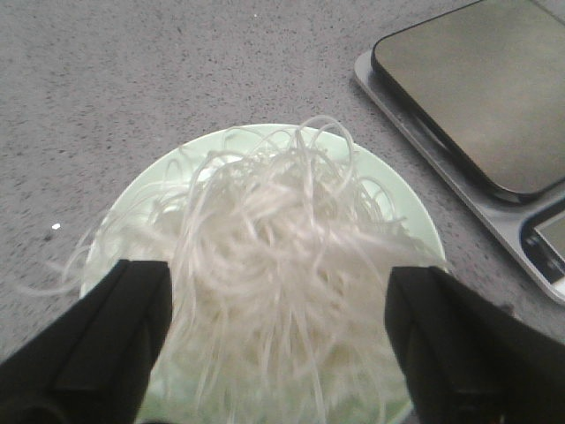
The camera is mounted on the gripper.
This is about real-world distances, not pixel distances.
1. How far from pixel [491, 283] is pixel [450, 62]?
5.4 inches
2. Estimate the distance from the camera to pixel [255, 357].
7.2 inches
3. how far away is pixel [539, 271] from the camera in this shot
8.4 inches
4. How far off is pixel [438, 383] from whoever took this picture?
3.1 inches
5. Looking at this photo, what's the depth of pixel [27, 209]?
10.5 inches
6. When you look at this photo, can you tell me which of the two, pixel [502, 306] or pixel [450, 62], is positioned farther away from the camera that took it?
Pixel [450, 62]
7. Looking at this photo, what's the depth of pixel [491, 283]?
9.1 inches
